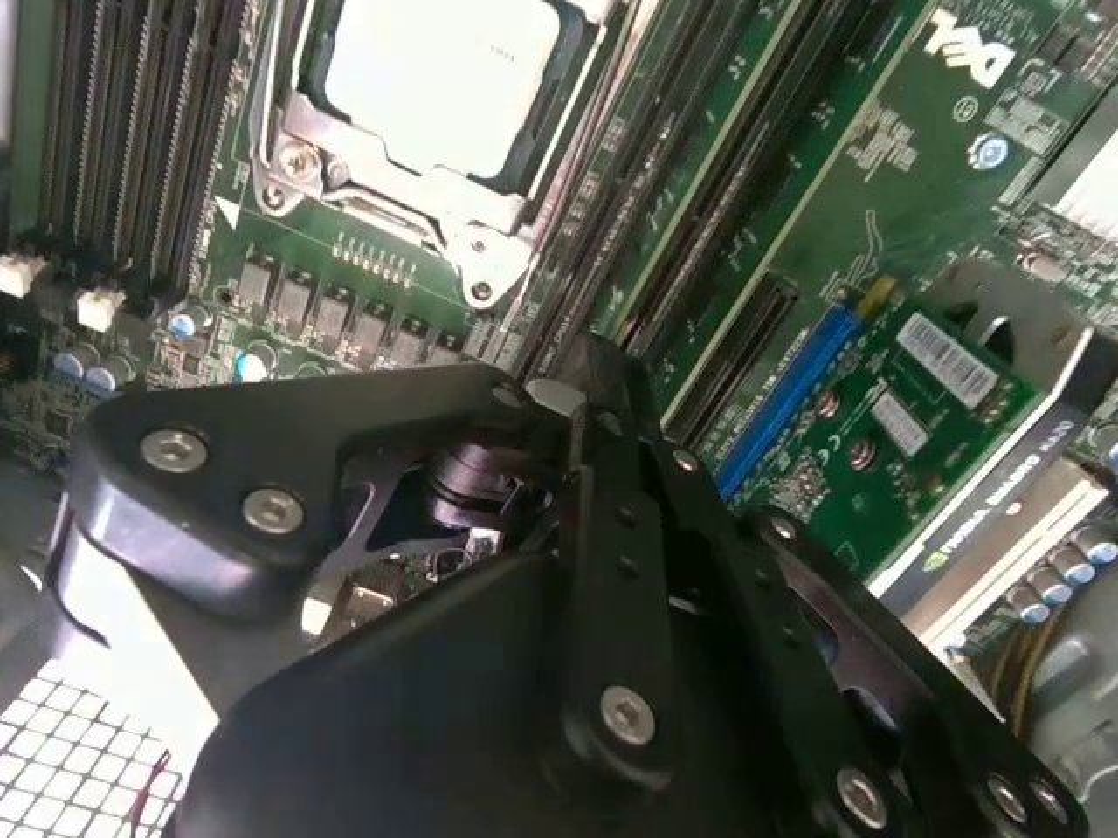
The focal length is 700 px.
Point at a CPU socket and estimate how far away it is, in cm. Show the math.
Location: (425, 117)
Edge pixels: (264, 45), (563, 159)
Size in pixels = sqrt((563 - 264)^2 + (159 - 45)^2) = 320 px
Real size: about 7.1 cm
Distance = focal length * real size / size in pixels = 700 * 7.1 / 320 = 15.5 cm
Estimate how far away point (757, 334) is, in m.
0.182
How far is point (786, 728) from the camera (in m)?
0.072
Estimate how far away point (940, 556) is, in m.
0.129
